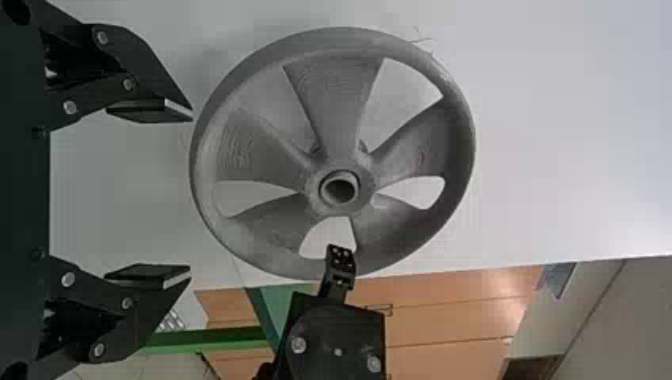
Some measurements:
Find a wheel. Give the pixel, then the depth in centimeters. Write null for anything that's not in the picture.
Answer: <336, 103>, 31 centimetres
